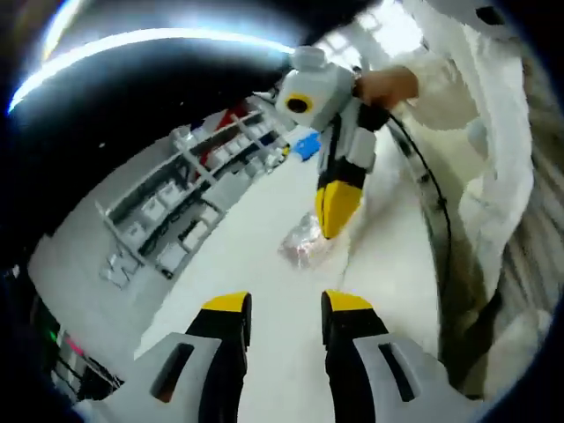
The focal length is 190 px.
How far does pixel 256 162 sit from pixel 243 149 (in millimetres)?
458

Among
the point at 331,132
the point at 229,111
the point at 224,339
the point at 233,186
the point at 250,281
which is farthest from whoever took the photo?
the point at 229,111

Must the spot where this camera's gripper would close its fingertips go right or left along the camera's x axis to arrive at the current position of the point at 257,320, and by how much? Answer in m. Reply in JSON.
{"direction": "left", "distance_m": 0.031}

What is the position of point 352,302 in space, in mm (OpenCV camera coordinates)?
(35, 48, 85)

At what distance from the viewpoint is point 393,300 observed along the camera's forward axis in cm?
10.3

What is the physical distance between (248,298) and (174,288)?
1.02 metres

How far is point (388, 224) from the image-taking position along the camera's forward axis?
16.3 centimetres

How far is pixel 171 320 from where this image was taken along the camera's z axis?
465 mm

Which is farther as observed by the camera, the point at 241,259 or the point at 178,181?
the point at 178,181

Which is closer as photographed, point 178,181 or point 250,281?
point 250,281

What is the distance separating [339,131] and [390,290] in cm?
14.6

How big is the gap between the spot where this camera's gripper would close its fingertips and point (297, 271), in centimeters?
9.8

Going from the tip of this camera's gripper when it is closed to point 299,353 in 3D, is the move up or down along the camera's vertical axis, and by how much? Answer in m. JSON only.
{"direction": "down", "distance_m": 0.068}

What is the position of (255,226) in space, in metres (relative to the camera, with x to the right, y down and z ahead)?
(-0.086, 0.042, 0.522)

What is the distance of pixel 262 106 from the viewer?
15.259 ft

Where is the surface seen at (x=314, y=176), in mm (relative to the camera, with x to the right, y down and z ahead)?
(74, -88, 470)

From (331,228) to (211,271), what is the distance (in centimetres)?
47.6

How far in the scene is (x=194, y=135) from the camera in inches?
114.48

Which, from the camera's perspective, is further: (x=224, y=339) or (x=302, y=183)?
(x=302, y=183)

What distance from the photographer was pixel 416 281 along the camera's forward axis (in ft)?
0.33

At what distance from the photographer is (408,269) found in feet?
0.37

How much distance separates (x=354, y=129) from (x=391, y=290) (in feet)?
0.44

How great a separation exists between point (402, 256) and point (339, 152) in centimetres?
10.4

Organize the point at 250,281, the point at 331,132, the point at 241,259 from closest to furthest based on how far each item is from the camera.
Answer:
the point at 331,132 < the point at 250,281 < the point at 241,259

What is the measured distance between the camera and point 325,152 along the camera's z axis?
0.622ft

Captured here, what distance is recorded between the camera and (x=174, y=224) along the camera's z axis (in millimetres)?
2628

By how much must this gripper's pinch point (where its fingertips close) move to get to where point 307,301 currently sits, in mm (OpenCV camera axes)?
(25, 38, 42)
